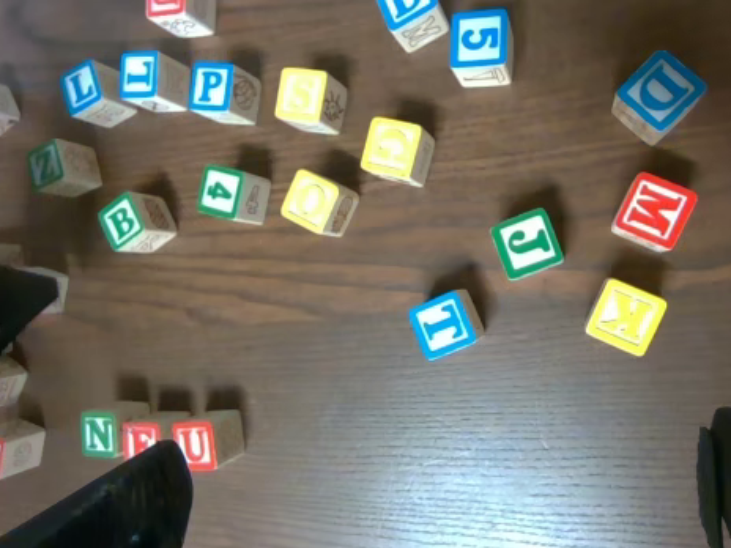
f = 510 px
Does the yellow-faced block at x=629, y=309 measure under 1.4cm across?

No

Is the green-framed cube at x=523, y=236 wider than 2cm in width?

Yes

